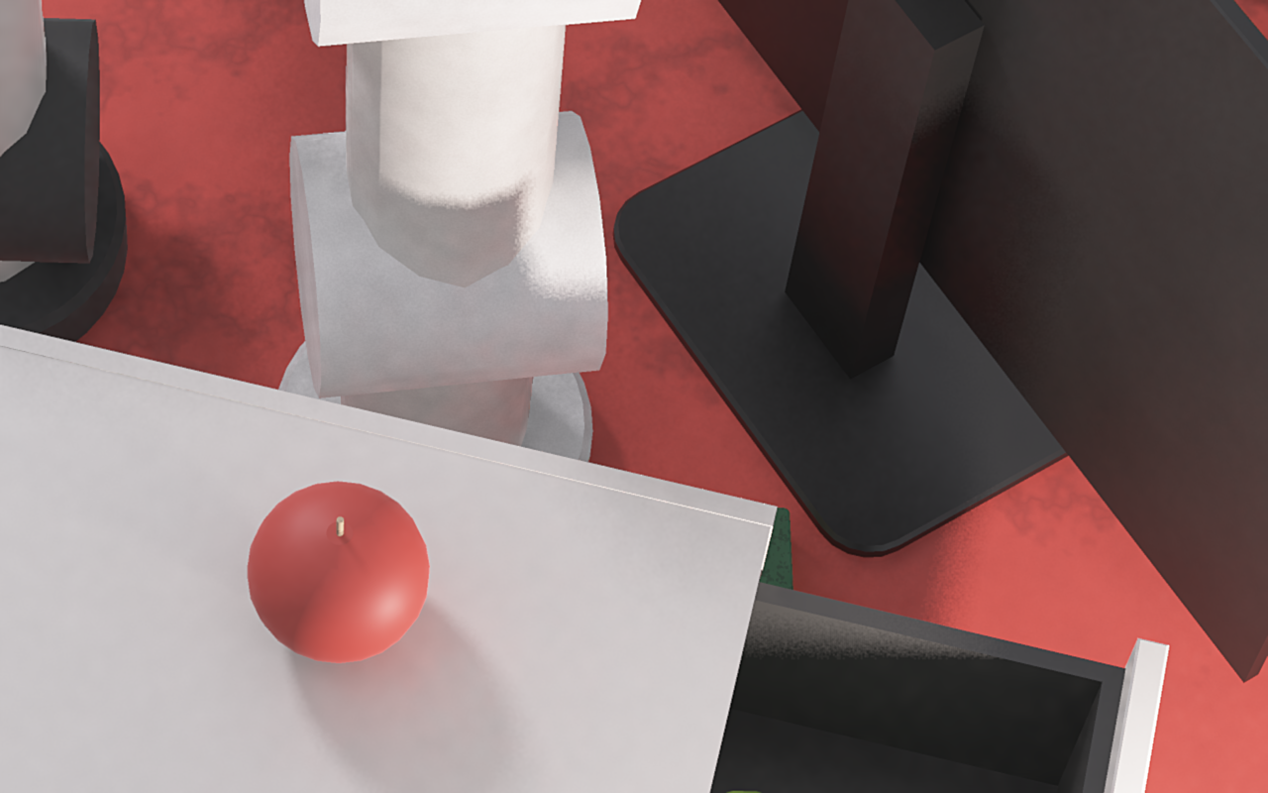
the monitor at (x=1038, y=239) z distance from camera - 1.65 m.
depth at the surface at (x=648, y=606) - 1.46 m.
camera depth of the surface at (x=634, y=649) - 1.45 m.
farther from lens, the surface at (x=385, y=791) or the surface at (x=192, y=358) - The surface at (x=192, y=358).
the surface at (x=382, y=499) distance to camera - 1.42 m.
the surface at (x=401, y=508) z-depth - 1.42 m.
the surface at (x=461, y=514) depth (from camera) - 1.47 m.
